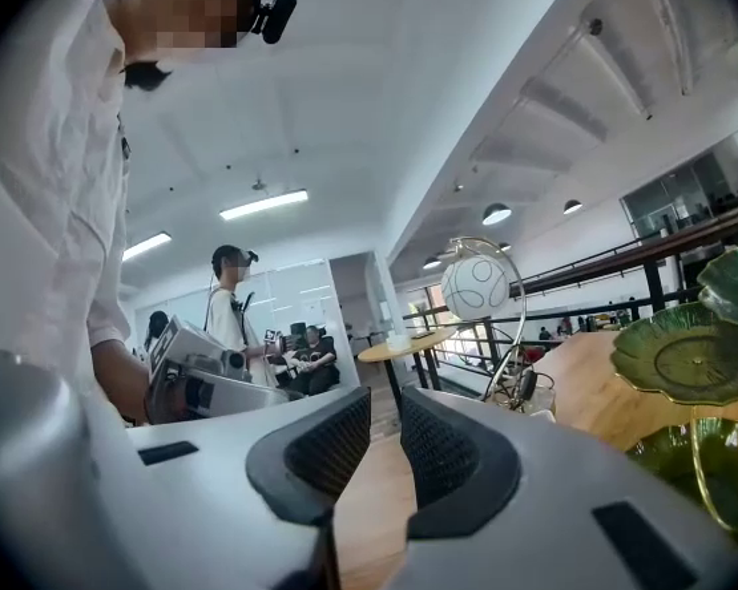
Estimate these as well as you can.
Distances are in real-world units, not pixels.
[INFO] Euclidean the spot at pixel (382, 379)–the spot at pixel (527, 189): 5.60 m
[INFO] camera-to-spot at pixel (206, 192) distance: 2.71 m
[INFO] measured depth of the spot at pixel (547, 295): 4.41 m
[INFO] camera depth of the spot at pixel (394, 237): 3.23 m
